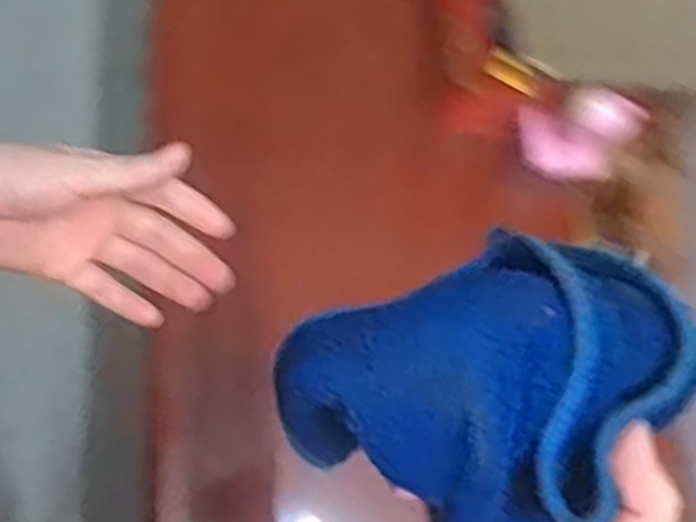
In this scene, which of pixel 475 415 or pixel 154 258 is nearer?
pixel 475 415

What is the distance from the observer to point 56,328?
1.25m

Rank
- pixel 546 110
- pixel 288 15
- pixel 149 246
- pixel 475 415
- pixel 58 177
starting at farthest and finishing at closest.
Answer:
pixel 288 15 → pixel 546 110 → pixel 149 246 → pixel 58 177 → pixel 475 415

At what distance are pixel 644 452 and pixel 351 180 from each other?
659 millimetres

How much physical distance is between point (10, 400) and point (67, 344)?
113 mm

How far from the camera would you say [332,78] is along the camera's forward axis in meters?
0.92

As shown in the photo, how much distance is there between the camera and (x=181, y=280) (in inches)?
18.66

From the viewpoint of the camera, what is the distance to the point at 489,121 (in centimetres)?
87.6

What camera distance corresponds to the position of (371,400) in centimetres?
29.1

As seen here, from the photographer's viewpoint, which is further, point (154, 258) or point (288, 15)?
point (288, 15)

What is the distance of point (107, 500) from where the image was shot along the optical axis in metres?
1.18

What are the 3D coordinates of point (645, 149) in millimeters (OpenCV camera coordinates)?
(254, -99, 839)

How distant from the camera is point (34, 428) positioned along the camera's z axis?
1.22 m

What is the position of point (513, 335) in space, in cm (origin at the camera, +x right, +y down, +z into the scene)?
(5.0, 2.3, 29.8)

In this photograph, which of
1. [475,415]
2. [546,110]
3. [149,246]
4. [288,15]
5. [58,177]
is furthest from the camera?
[288,15]

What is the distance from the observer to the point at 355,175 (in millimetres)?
941

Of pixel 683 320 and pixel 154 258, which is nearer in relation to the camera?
pixel 683 320

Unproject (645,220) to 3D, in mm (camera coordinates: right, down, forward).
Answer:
(252, -36, 834)

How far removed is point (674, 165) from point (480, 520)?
582mm

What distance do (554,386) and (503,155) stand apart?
68.7 cm

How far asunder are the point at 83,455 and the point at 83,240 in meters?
0.86

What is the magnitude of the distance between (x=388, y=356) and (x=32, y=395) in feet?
3.47

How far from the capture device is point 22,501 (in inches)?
46.81
